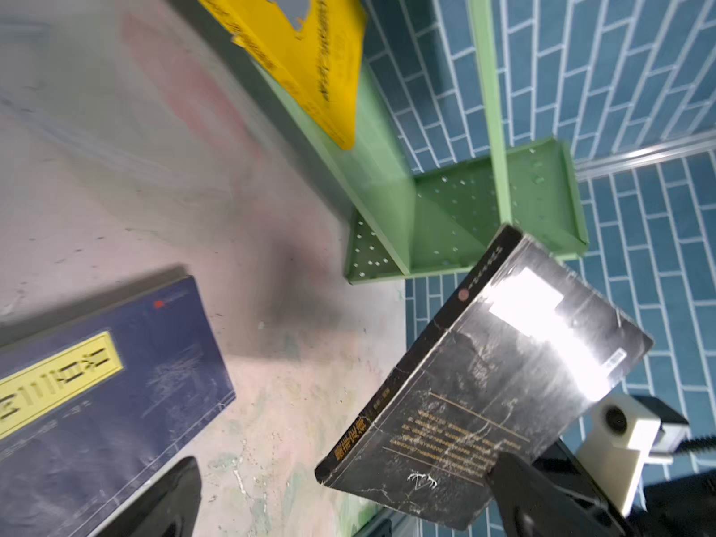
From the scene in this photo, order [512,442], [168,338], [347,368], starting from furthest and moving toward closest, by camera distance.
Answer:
[347,368]
[168,338]
[512,442]

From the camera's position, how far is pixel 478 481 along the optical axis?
0.737ft

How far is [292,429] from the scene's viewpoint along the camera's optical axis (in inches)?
15.50

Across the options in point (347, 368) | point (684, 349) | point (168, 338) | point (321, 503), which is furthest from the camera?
point (684, 349)

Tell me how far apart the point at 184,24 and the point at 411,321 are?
77.4cm

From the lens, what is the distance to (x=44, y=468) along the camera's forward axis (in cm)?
17.4

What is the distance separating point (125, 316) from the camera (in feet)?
0.738

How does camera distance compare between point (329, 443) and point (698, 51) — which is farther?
point (698, 51)

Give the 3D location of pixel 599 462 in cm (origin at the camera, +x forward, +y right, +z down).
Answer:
(24.3, 19.9, 15.0)

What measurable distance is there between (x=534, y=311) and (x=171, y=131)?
34.4 centimetres

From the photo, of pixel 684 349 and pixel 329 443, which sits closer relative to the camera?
pixel 329 443

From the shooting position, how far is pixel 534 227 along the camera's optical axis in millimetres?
462

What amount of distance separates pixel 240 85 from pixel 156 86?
0.118 meters

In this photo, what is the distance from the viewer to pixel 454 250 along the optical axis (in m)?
0.506

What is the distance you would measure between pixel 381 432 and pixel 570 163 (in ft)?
1.573

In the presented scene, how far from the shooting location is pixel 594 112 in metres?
0.660

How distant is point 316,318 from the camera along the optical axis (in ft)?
1.552

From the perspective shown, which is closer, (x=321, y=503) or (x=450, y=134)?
(x=321, y=503)

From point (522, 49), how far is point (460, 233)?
0.304m

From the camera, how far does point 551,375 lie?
20.1cm

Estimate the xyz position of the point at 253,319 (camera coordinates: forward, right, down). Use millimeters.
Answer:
(358, -128, 60)

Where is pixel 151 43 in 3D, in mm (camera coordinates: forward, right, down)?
(291, -195, -197)

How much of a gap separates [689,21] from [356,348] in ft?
2.316
